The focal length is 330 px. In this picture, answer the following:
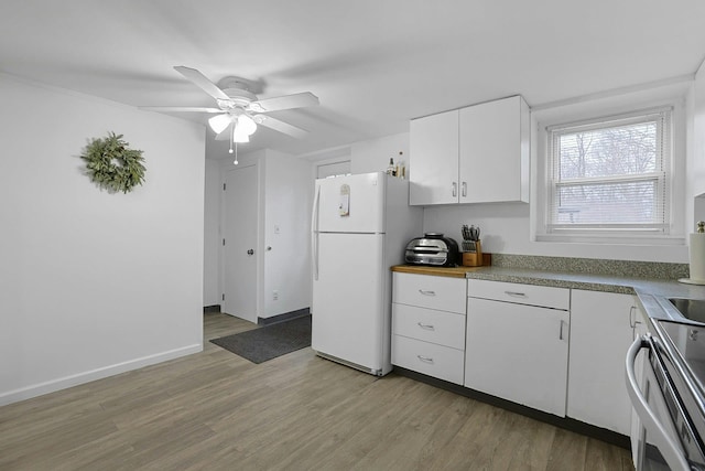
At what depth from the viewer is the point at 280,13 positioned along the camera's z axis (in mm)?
1540

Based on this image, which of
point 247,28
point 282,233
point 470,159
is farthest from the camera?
point 282,233

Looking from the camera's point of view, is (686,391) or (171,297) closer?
(686,391)

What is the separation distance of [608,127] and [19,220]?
14.1 feet

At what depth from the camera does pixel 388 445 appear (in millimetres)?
1827

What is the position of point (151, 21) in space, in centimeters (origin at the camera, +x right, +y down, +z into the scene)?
(-98, -104, 159)

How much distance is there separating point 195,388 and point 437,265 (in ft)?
6.80

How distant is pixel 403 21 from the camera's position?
5.21 feet

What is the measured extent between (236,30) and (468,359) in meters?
2.46

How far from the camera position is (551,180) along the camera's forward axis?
2.78 meters

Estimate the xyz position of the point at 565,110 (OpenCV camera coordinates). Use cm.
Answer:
(165, -96, 254)

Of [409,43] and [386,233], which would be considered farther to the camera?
[386,233]

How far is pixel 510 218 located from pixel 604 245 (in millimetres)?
664

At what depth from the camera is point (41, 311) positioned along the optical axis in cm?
232

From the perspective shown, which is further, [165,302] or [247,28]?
[165,302]

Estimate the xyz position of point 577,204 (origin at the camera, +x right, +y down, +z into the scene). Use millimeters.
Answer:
(1827, -250, 2662)

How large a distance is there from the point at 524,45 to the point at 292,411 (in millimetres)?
2575

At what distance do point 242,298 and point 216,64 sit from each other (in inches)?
124

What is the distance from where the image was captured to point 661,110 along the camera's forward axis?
7.69 ft

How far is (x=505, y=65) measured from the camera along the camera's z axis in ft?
6.52

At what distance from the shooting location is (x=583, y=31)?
164cm

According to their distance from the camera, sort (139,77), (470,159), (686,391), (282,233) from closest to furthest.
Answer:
(686,391) → (139,77) → (470,159) → (282,233)

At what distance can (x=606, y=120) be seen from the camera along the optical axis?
2.53 meters
